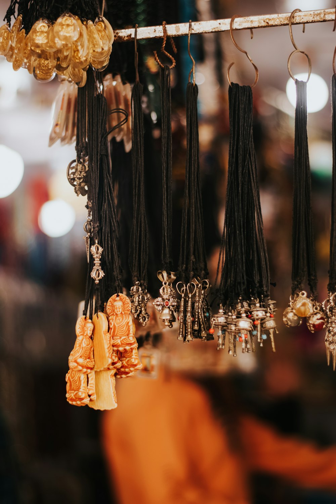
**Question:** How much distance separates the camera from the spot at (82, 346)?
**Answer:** 0.649 m

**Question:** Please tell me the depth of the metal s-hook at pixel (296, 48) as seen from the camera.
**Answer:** 0.679 m

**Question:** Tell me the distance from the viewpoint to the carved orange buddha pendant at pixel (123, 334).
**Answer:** 0.656 m

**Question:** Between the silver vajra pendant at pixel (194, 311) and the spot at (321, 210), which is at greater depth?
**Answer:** the spot at (321, 210)

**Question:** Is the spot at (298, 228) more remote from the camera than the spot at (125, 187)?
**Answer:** no

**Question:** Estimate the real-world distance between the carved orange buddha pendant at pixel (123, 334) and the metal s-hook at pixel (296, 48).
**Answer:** 0.332 m

